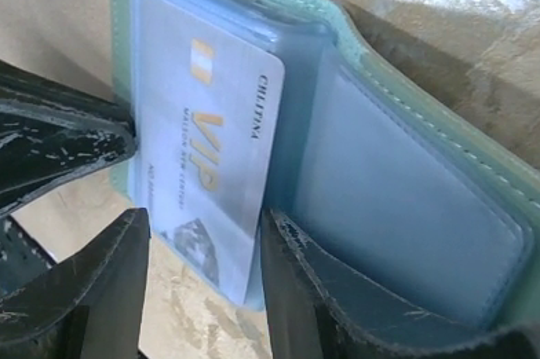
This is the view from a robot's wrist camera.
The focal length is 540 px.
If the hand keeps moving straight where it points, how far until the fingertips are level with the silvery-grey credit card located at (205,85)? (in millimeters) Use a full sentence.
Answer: Measured along the approach axis, the fingertips are short of the silvery-grey credit card located at (205,85) by 26 mm.
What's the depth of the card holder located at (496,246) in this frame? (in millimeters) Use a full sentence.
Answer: The photo places the card holder located at (496,246) at a depth of 105 mm.
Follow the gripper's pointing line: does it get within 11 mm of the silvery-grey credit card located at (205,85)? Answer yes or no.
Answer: No
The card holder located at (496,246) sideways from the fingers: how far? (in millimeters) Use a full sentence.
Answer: The lateral move that lines the hand up with the card holder located at (496,246) is 58 mm right.
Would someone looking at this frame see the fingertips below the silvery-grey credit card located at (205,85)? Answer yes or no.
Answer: Yes.
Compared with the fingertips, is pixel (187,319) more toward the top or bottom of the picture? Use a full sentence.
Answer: Pixel (187,319) is nearer the bottom of the picture than the fingertips.
